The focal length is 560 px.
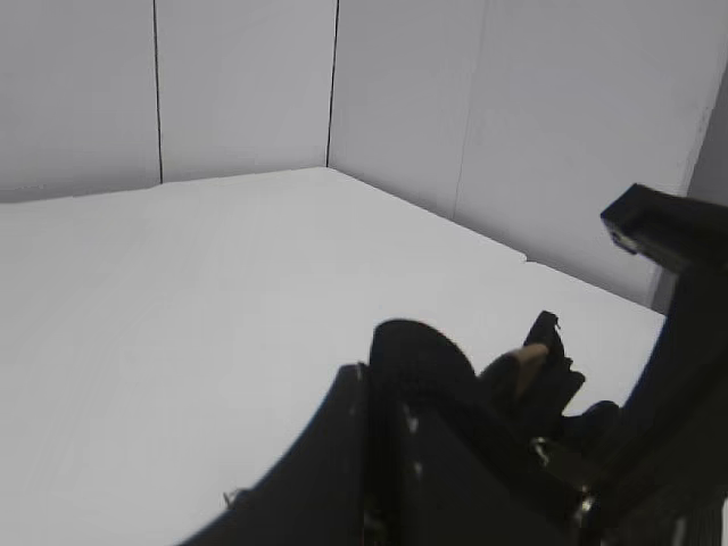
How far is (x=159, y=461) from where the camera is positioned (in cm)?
39.6

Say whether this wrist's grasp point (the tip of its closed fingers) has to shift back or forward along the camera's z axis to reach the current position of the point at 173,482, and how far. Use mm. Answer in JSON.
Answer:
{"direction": "forward", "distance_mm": 259}

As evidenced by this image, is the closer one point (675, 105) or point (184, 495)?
point (184, 495)

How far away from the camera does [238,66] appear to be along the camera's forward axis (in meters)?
0.962

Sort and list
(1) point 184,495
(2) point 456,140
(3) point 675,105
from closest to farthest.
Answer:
(1) point 184,495, (3) point 675,105, (2) point 456,140

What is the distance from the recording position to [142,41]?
853 mm

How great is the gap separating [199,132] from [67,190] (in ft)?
0.746

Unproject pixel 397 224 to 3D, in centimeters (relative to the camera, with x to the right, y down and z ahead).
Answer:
(4.7, -5.2, 87.9)

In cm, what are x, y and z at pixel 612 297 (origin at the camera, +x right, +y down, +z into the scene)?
(30.2, 5.0, 69.2)

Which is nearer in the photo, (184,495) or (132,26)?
(184,495)

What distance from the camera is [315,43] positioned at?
1.037 meters

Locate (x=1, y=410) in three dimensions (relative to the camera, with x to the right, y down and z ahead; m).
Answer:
(-0.280, 0.117, 0.431)

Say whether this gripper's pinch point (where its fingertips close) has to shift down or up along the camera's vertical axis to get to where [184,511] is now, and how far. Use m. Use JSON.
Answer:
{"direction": "down", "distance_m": 0.129}

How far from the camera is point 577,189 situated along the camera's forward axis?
2.496 ft

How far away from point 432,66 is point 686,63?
38.6cm

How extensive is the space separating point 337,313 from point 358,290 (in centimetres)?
6.3

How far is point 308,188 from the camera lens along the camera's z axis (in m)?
1.024

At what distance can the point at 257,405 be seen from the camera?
457 mm

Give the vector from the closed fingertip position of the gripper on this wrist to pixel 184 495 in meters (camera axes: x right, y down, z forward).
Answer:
(-0.123, 0.124, 0.251)

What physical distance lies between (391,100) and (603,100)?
391 mm

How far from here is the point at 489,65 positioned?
83.0cm

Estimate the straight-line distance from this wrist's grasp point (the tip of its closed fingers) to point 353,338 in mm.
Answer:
445

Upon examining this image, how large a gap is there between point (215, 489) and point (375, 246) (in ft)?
1.515

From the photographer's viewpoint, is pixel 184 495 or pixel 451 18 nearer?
pixel 184 495

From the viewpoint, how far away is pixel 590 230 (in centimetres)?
75.6

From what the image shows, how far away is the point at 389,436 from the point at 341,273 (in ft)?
1.991

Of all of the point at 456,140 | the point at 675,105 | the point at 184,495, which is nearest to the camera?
the point at 184,495
